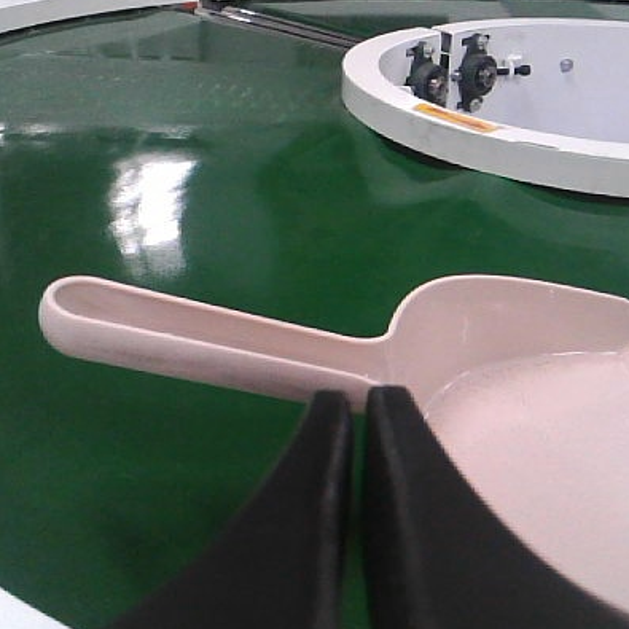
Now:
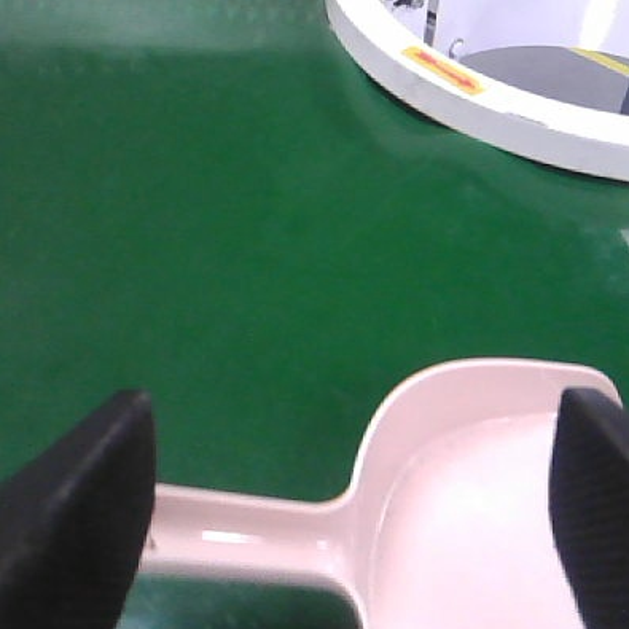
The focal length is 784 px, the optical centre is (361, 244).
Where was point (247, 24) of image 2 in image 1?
[269, 111]
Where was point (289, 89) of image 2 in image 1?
[309, 148]
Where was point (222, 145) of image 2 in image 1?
[246, 182]
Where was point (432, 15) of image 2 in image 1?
hidden
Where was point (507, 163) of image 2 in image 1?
[523, 191]
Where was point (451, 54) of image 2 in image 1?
hidden
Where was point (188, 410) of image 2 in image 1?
hidden
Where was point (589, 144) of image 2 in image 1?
[601, 163]
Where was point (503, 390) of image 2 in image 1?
[541, 317]
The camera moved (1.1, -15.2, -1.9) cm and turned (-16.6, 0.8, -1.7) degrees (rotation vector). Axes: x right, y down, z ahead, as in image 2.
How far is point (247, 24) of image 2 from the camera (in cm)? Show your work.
Same point in image 1: (269, 111)
Lens distortion: small
Without the rotation = (269, 111) rotated by (16.6, -0.8, 1.7) degrees = (256, -146)
Shift in y = -146 - 24 = -170 px
Pixels from centre = -146 - 244 = -390 px
Depth = (focal length × move down - pixels from centre × move ahead) / shift = (784 × (-15.2) - (-390) × (-1.9)) / (-170) = (-11916.8 - 741) / (-170) = -12657.8 / (-170) = 74.5 cm
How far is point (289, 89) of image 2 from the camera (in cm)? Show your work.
Same point in image 1: (309, 148)
Lens distortion: small
Without the rotation = (309, 148) rotated by (16.6, -0.8, 1.7) degrees = (300, -100)
Shift in y = -100 - 89 = -189 px
Pixels from centre = -100 - 244 = -344 px
Depth = (focal length × move down - pixels from centre × move ahead) / shift = (784 × (-15.2) - (-344) × (-1.9)) / (-189) = (-11916.8 - 653.6) / (-189) = -12570.4 / (-189) = 66.5 cm
